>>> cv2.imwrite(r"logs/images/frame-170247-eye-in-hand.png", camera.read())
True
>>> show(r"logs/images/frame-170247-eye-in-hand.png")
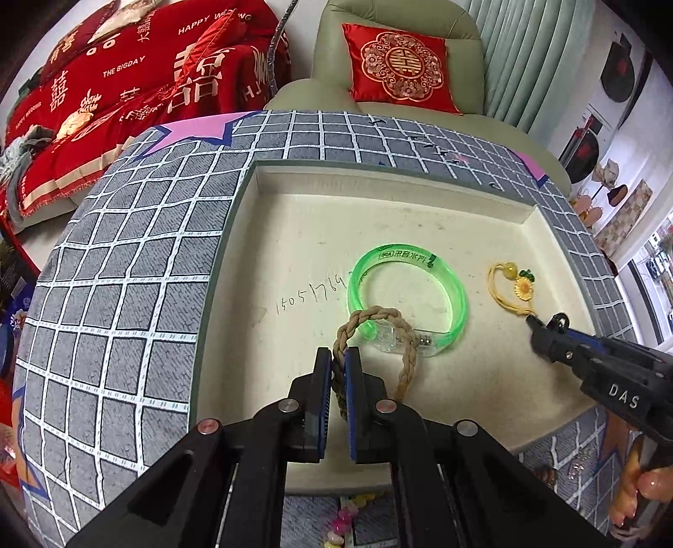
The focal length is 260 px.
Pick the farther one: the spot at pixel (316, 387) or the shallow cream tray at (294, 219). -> The shallow cream tray at (294, 219)
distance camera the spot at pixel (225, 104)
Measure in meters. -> ~0.551 metres
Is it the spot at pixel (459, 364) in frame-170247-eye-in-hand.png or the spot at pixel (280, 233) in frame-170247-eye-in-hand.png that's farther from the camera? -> The spot at pixel (280, 233) in frame-170247-eye-in-hand.png
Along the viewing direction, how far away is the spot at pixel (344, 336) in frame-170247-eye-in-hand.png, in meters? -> ~0.132 metres
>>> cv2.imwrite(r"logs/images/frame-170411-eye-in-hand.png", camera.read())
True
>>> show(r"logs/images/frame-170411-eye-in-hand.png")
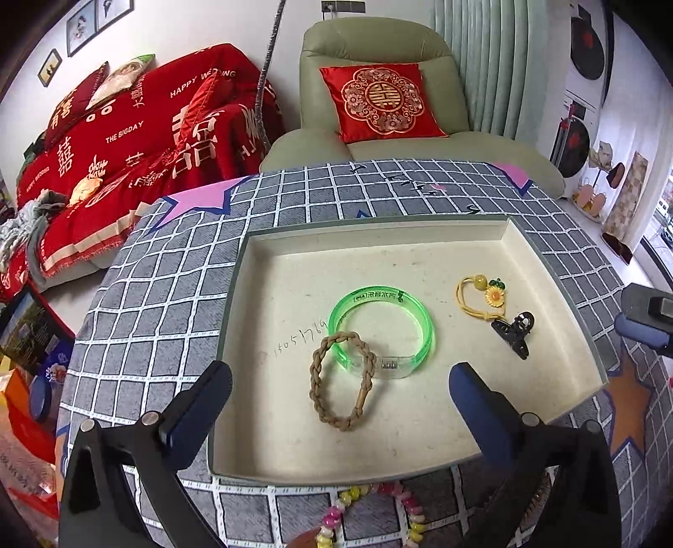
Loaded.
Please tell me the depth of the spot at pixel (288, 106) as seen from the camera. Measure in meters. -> ~1.200 metres
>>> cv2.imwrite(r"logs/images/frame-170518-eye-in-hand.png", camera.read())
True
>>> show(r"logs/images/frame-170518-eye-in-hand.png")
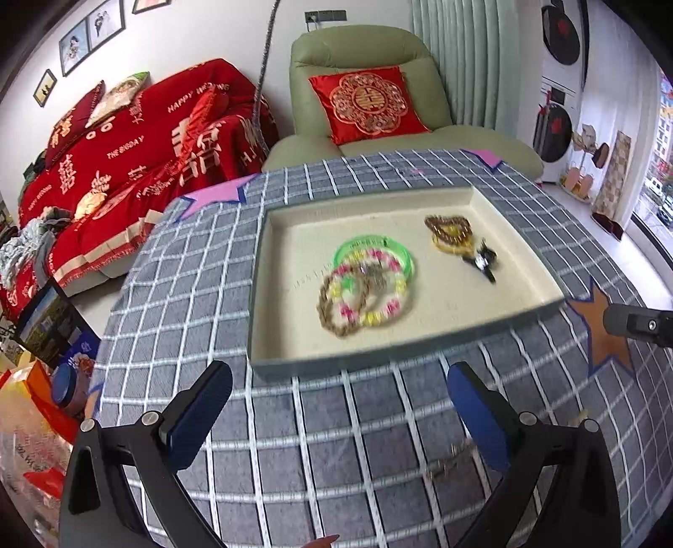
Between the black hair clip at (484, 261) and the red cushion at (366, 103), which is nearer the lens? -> The black hair clip
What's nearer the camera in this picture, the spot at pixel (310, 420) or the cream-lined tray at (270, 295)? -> The spot at pixel (310, 420)
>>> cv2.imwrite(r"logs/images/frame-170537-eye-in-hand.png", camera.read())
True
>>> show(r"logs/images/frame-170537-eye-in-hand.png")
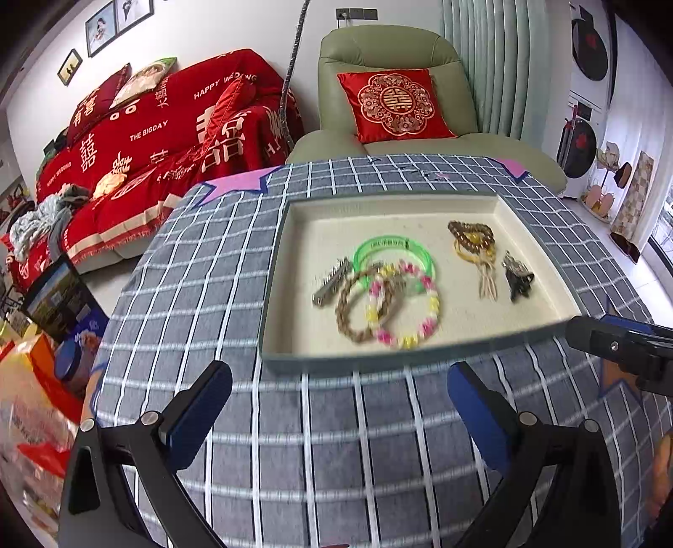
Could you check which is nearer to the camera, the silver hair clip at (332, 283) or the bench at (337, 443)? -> The bench
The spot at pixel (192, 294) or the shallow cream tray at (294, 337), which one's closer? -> The shallow cream tray at (294, 337)
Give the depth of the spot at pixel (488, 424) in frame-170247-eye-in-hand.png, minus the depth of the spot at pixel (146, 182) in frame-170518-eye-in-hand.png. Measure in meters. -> -0.718 metres
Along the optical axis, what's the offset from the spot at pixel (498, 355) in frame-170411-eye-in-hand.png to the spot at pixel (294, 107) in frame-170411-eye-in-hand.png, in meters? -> ~1.028 metres
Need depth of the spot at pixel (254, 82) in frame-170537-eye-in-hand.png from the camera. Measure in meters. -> ~1.025 metres
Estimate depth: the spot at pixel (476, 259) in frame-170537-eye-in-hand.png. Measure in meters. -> ~0.250 metres
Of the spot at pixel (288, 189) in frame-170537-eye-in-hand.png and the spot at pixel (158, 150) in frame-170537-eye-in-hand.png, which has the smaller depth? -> The spot at pixel (288, 189) in frame-170537-eye-in-hand.png
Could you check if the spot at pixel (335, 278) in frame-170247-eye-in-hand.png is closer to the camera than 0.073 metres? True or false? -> False
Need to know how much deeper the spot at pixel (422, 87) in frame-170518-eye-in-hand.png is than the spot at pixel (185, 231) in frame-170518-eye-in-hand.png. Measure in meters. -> ~0.556 metres
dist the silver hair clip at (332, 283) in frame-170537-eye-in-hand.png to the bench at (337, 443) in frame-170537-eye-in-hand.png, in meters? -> ~0.139 metres
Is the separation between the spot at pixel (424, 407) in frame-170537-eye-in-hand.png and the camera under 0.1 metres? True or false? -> False
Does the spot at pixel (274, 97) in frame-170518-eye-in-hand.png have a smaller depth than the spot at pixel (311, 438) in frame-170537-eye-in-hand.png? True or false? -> False
